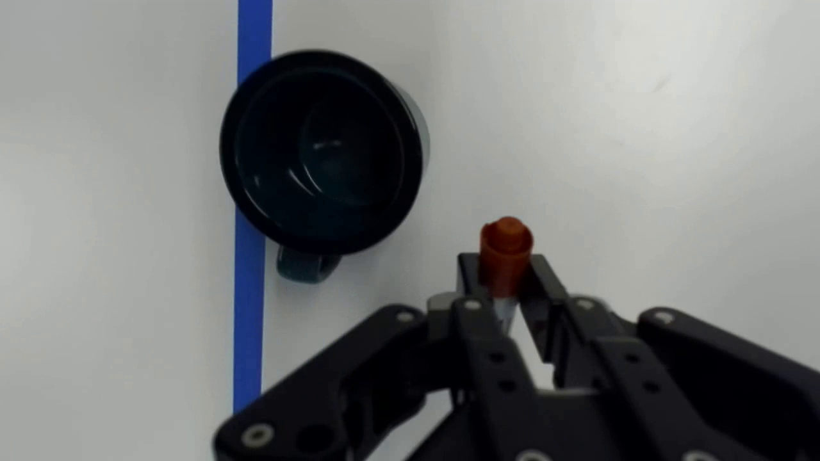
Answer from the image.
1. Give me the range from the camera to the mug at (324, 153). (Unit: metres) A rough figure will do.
Approximately 0.31 m.
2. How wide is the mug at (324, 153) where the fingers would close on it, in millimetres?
About 102 mm.
